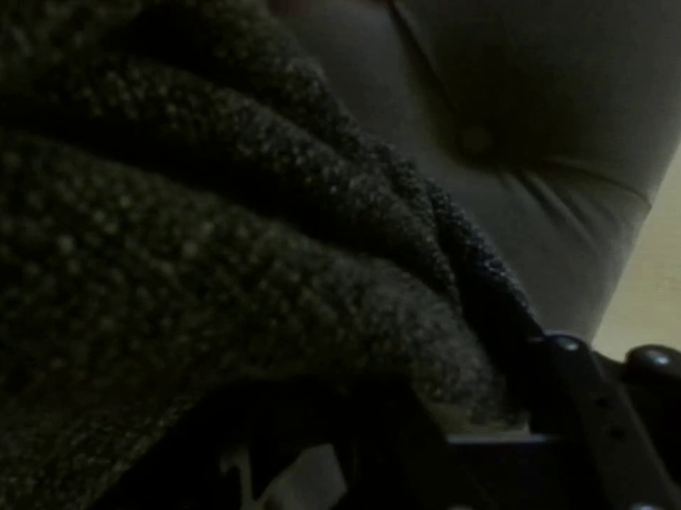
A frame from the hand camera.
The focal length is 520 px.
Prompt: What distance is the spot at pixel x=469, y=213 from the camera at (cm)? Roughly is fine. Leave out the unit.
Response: 26

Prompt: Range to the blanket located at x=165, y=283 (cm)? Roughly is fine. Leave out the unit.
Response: 8

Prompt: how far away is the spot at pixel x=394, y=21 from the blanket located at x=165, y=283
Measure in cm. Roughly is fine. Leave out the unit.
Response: 26

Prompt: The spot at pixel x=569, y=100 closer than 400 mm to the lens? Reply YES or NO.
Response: YES

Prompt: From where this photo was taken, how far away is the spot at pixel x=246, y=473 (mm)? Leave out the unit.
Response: 101

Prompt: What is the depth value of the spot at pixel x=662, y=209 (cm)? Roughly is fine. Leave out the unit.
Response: 108

